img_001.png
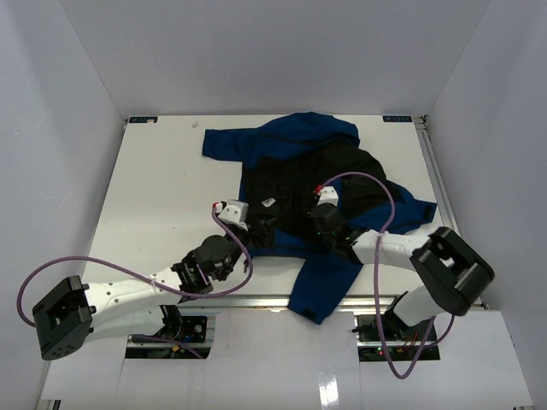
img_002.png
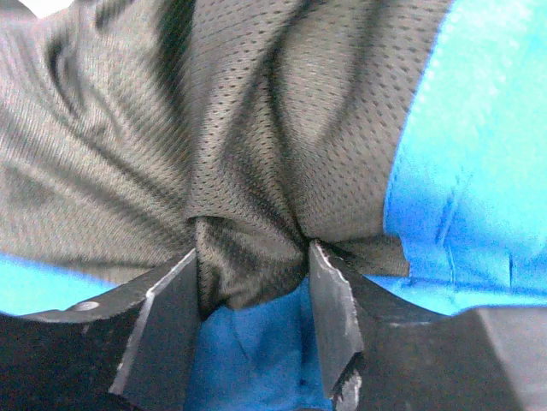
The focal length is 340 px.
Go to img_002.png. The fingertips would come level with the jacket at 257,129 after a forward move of 23 mm.
